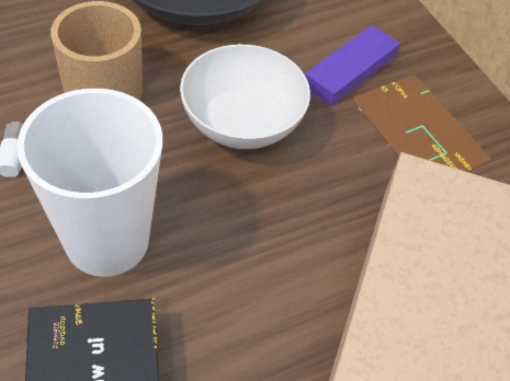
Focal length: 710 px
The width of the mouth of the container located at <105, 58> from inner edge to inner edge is 5 cm.
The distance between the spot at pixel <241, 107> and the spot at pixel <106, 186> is 11 cm.
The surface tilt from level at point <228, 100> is 0 degrees.
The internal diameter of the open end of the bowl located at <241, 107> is 8 cm.
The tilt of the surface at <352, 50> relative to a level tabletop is 0 degrees.
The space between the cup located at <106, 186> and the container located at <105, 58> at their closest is 6 cm.
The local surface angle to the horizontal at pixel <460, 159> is 0 degrees.
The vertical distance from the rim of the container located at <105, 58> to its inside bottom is 5 cm.
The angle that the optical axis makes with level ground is 53 degrees.
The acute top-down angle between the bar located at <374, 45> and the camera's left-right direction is 46 degrees.
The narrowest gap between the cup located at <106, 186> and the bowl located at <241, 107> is 5 cm.
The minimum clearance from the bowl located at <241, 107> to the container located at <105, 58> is 3 cm.
